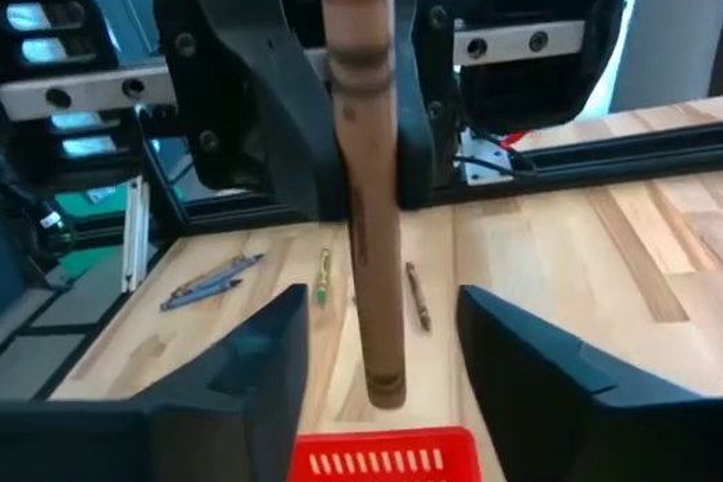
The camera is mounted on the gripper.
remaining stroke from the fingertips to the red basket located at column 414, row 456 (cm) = 9.0
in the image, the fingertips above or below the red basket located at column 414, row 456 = above
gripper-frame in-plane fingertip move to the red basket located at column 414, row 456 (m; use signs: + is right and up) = (0.025, -0.143)
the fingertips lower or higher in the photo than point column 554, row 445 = higher
